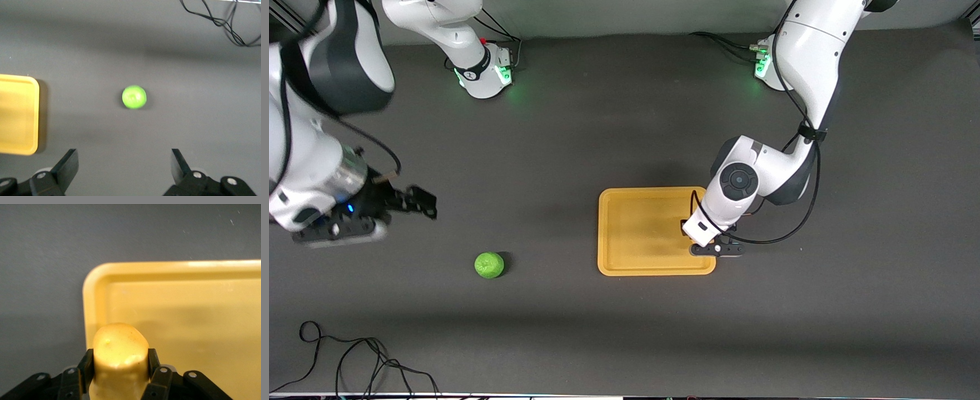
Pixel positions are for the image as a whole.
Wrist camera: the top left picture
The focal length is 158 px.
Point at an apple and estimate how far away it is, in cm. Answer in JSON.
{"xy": [133, 97], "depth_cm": 46.3}
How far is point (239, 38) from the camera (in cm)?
50.6
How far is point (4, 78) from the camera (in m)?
0.510
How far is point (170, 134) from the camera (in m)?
0.541
